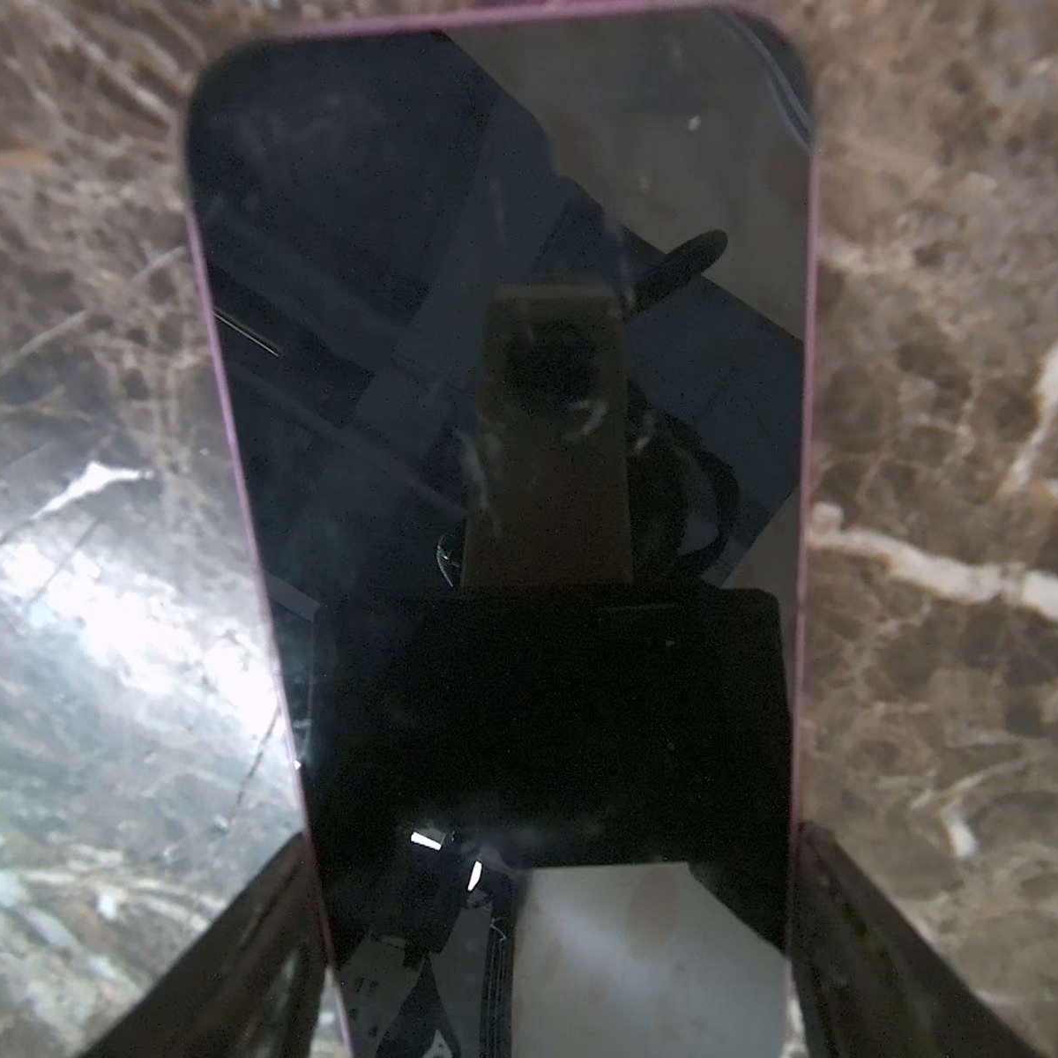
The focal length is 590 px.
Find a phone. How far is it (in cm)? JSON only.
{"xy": [503, 204], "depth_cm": 7.1}
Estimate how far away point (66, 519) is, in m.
0.082
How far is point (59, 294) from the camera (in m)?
0.075
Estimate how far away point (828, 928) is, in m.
0.078
